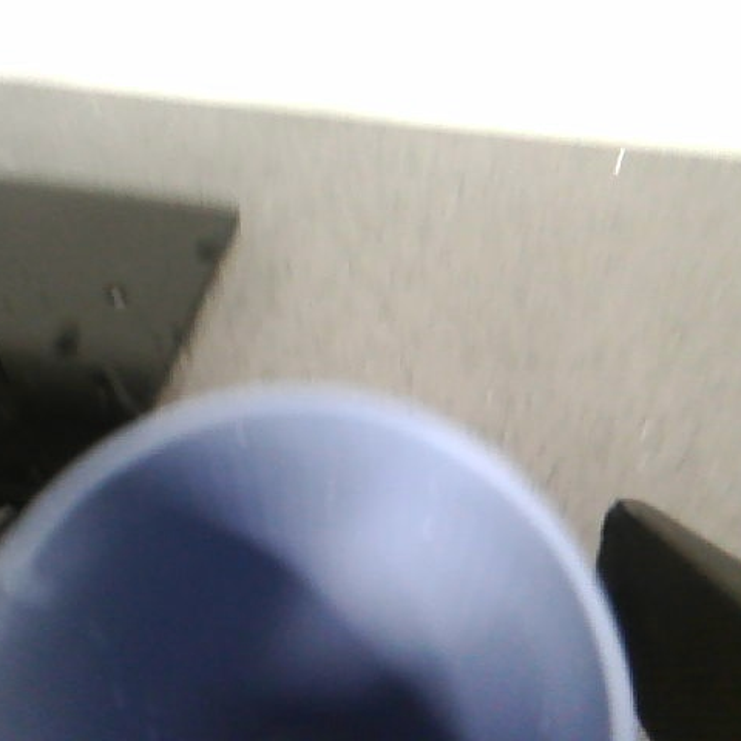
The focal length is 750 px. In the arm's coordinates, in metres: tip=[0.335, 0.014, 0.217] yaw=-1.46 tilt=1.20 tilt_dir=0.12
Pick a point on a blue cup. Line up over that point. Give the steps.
Blue cup: pixel (283, 564)
Where the gripper would land: (323, 579)
Error right in the image ≈ -0.007 m
Error up in the image ≈ 0.003 m
Image right, in the arm's axes = (cos(yaw), sin(yaw)) = (cos(-1.46), sin(-1.46)) = (0.111, -0.994)
Image up, in the arm's axes = (-sin(yaw), cos(yaw)) = (0.994, 0.111)
Move = error right × image right + error up × image up = -0.007 × (0.111, -0.994) + 0.003 × (0.994, 0.111) = (0.002, 0.007) m
New position = tip + move = (0.335, 0.014) + (0.002, 0.007) = (0.337, 0.021) m
Length of the move = √(0.002² + 0.007²) = 0.007 m
Already lined up (within 0.02 m)? 0.007 < 0.02, so yes
